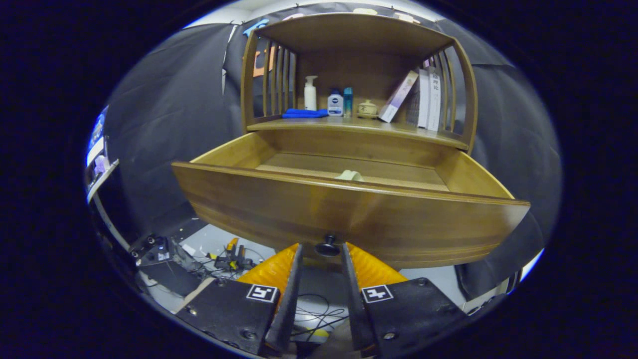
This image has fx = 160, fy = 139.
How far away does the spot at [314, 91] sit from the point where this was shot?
20.3 in or so.
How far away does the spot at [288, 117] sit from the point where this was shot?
20.0 in or so.
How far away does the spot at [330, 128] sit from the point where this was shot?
12.1 in or so.
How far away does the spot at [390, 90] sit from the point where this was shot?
19.9 in or so.
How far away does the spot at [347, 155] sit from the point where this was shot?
17.7 in or so.
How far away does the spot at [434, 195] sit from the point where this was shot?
4.1 in or so.
